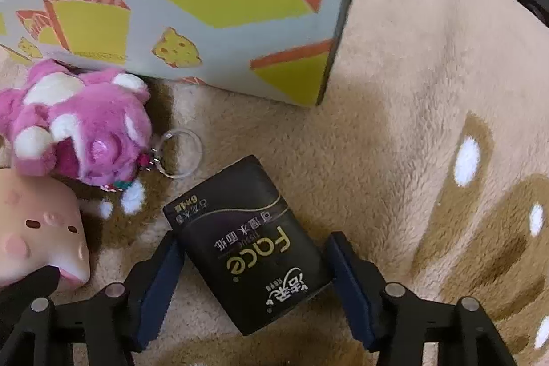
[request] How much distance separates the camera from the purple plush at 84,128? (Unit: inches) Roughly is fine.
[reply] 4
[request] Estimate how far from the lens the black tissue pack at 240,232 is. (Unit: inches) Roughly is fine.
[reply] 4
